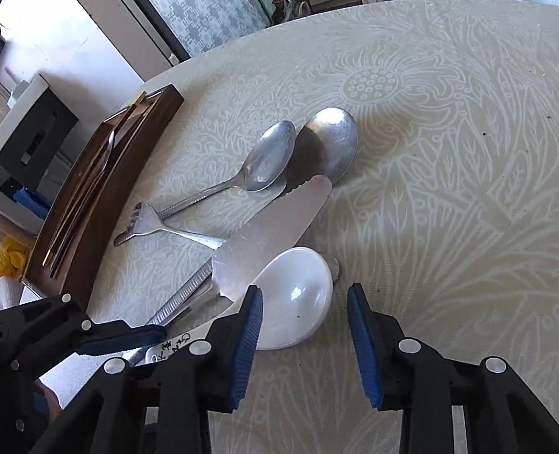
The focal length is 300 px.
Report the depth value at point (326, 450). -> 3.8 inches
Point (194, 38): more than 20 inches from the lens or not? -> yes
Which is closer to where the photo was taken from, point (87, 147) or point (262, 62)? -> point (262, 62)
hey which is further back, point (104, 166) or point (368, 129) -> point (104, 166)
Tell me the distance from the viewpoint to point (309, 35). -> 11.0 inches
Distance from point (309, 35) to point (262, 62)? -> 2.5 inches
